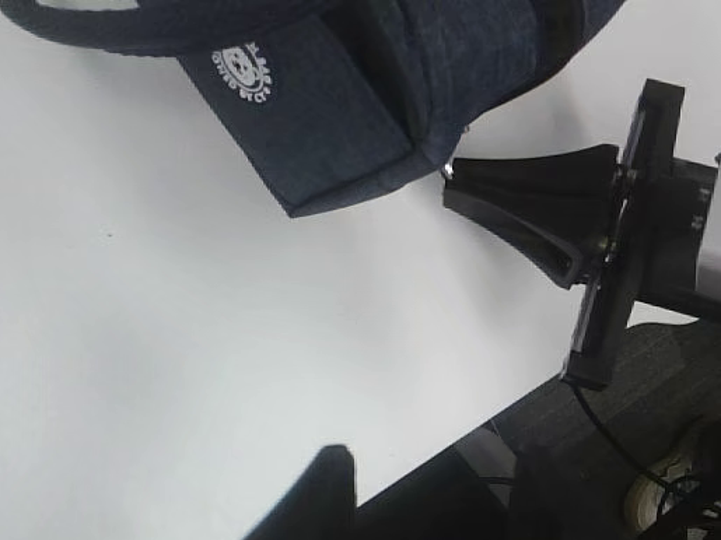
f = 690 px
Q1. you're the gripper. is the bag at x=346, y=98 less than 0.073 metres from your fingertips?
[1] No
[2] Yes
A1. 1

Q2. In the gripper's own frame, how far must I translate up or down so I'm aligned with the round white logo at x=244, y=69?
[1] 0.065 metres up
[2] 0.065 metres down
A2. 1

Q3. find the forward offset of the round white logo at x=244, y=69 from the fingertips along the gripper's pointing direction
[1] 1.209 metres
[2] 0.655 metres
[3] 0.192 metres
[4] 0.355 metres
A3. 3

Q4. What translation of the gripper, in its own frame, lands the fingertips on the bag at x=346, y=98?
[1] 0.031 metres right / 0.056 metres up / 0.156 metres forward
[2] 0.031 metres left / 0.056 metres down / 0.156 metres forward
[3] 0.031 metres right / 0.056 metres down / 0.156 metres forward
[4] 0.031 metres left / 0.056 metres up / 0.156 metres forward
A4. 4

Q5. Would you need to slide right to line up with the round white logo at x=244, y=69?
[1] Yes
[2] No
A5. 2

